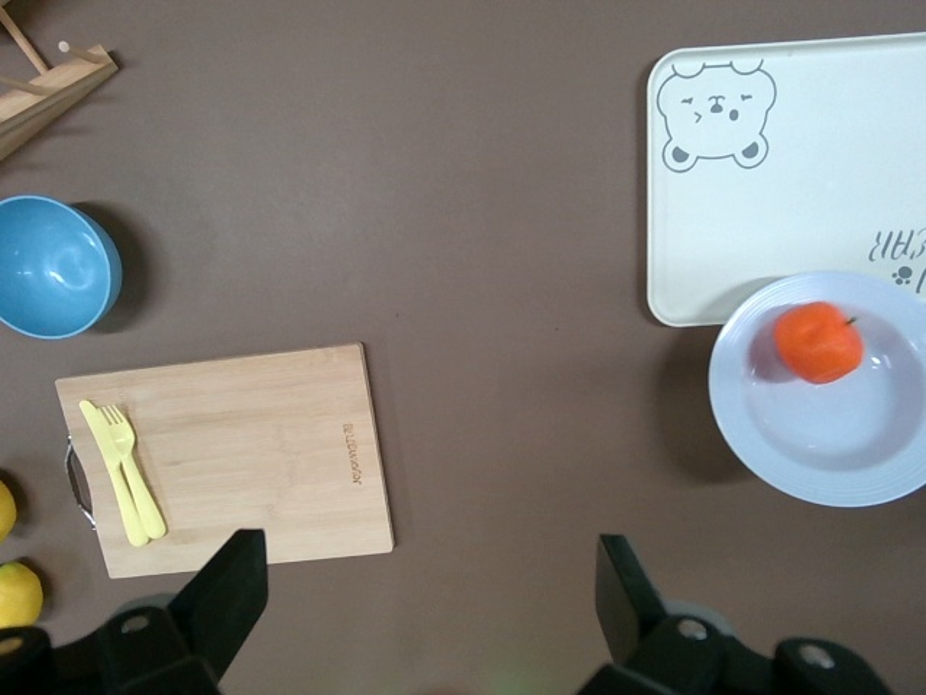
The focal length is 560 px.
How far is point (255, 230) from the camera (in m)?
0.57
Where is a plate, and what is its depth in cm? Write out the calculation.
Location: (841, 442)
Opposite edges: (817, 272), (817, 503)
Size in the image = 503 - 272 = 231 px
Actual size ≈ 24.2 cm
Depth = focal length × actual size / size in the image = 560 × 24.2 / 231 = 58.7 cm
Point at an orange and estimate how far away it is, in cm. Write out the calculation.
Location: (818, 343)
Opposite edges: (803, 305), (833, 379)
Size in the image = √((833 - 803)² + (379 - 305)²) = 80 px
Actual size ≈ 7.7 cm
Depth = focal length × actual size / size in the image = 560 × 7.7 / 80 = 53.9 cm
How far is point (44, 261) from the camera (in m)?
0.56
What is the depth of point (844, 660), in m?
0.09
